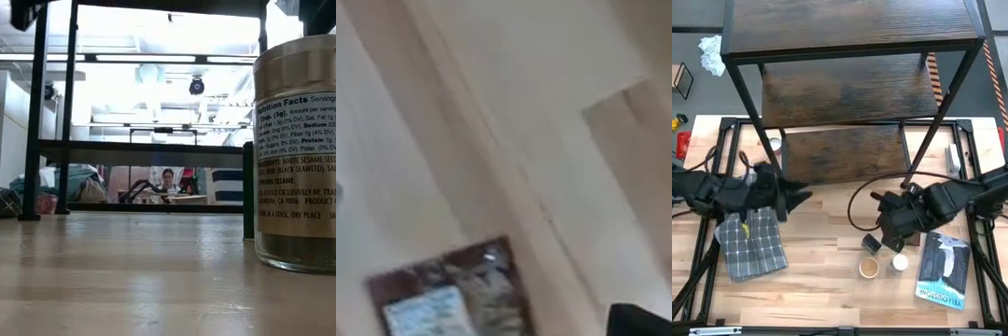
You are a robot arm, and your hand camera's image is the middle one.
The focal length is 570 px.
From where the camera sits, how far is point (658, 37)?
1.123ft

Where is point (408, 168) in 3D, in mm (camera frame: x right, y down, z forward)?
(-52, 0, 307)

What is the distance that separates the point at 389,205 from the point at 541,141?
8.9 centimetres

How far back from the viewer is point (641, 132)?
0.34 meters

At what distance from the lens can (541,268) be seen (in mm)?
316

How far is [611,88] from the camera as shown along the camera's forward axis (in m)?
0.33

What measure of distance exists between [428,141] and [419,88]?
0.03 metres

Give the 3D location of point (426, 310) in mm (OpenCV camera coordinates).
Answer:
(-42, 77, 300)

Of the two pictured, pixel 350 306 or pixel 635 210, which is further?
pixel 635 210

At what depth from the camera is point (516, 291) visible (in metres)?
0.31

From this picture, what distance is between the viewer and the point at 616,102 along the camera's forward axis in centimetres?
33.4

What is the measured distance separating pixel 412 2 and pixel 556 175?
4.80 inches

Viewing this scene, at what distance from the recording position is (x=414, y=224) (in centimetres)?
30.4

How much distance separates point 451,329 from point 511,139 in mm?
108

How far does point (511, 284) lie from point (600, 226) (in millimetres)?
59

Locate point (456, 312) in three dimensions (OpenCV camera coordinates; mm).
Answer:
(-26, 78, 303)

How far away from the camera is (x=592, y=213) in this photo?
1.066 ft

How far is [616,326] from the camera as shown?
105 mm

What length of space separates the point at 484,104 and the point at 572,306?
0.12m
